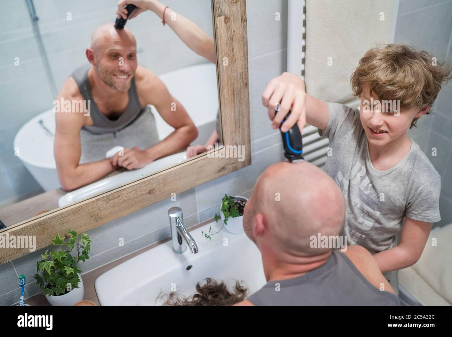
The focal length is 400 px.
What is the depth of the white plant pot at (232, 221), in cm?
135.2
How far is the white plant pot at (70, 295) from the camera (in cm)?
110.9
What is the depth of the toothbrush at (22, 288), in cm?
109.7
